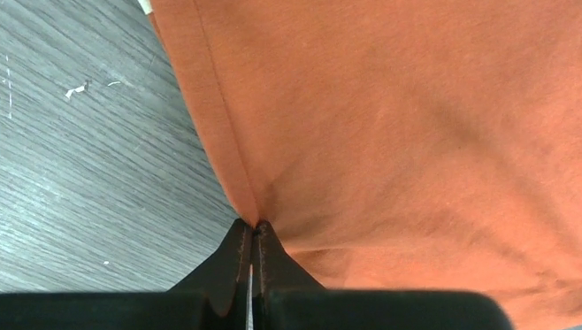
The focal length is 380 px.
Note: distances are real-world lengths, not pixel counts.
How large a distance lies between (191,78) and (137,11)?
0.074 feet

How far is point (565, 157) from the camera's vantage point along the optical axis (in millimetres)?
151

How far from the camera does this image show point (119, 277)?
15.2 centimetres

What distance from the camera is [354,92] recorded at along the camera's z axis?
12.5 centimetres

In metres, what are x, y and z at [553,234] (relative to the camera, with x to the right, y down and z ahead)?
(0.112, 0.030, 0.172)

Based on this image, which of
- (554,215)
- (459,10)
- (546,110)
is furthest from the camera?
(554,215)

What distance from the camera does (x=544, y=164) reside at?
15.1cm

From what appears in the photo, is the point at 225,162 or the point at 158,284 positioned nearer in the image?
the point at 225,162

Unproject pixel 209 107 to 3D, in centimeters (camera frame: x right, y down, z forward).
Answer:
(-2.5, -1.8, 11.7)

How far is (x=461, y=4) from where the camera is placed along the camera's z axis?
117 mm

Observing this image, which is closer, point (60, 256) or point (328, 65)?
point (328, 65)

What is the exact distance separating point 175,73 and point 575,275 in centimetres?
20.4

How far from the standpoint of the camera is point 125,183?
130 mm

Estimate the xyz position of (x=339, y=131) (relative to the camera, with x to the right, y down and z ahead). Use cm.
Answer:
(1.6, -1.1, 13.1)

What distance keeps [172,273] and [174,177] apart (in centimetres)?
4.9

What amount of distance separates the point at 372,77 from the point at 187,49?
0.057 m

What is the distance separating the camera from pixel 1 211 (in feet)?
0.413

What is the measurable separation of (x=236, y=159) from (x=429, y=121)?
0.067 meters

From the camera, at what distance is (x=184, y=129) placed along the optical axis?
124mm

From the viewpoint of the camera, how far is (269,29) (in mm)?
110

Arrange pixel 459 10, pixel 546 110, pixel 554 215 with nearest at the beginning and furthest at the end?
pixel 459 10 < pixel 546 110 < pixel 554 215

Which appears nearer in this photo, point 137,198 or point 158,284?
point 137,198
